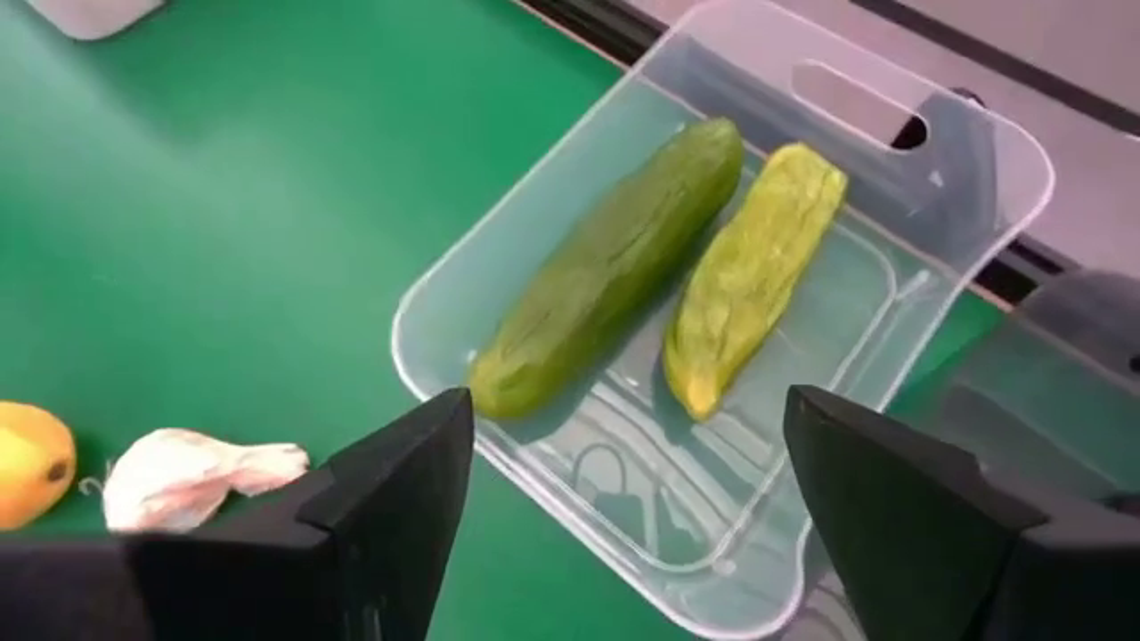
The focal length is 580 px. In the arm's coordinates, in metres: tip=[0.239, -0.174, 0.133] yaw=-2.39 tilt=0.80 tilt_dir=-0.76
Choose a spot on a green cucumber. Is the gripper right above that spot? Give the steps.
Green cucumber: at (602, 275)
Going straight down, the gripper lands at: (614, 507)
Gap right in the image ≈ -0.003 m
Gap up in the image ≈ 0.079 m
Image right, in the arm's axes = (cos(yaw), sin(yaw)) = (cos(-2.39), sin(-2.39)) = (-0.731, -0.683)
Image up, in the arm's axes = (-sin(yaw), cos(yaw)) = (0.683, -0.731)
Move = gap right × image right + gap up × image up = -0.003 × (-0.731, -0.683) + 0.079 × (0.683, -0.731) = (0.056, -0.056) m
Goal = tip + move = (0.239, -0.174) + (0.056, -0.056) = (0.295, -0.230) m
Distance to move = √(0.056² + (-0.056)²) = 0.079 m
Lined up (within 0.02 m)? 0.079 ≥ 0.02, so no
